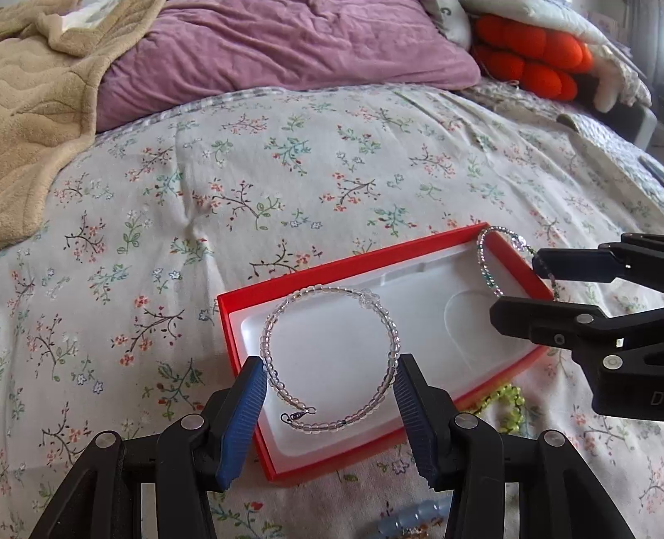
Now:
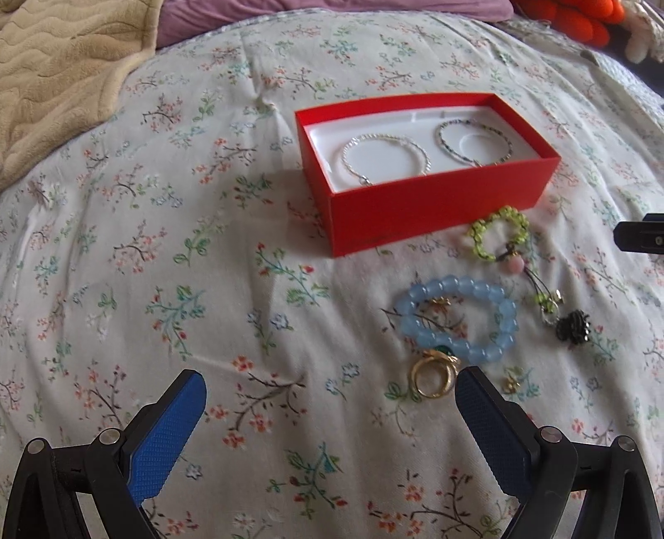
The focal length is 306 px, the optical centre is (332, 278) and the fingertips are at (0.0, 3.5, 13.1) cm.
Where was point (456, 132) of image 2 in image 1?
[439, 295]
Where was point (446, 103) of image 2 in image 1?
[425, 250]
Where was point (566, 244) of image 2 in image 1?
[565, 409]
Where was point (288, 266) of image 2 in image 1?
[231, 507]
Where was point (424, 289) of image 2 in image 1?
[397, 524]
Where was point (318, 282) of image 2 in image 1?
[269, 519]
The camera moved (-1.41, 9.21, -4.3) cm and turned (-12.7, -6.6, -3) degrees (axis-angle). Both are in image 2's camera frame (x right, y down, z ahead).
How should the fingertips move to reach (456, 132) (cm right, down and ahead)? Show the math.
In image 1: (439, 295)
Lens distortion: too large to triangulate
Depth ≈ 20.8 cm
Right of the camera ≈ 9.8 cm
Down from the camera ≈ -11.7 cm
Offset = (right, down, depth) - fingertips = (9.8, -11.7, 20.8) - (0.0, 3.5, 13.1) = (9.8, -15.2, 7.7) cm
Would the fingertips close on that exact spot? no
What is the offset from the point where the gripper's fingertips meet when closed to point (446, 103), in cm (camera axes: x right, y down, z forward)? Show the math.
In image 1: (425, 250)
Lens distortion: too large to triangulate
Depth ≈ 21.0 cm
Right of the camera ≈ 9.4 cm
Down from the camera ≈ -14.6 cm
Offset = (right, down, depth) - fingertips = (9.4, -14.6, 21.0) - (0.0, 3.5, 13.1) = (9.4, -18.1, 7.9) cm
Would the fingertips close on that exact spot? no
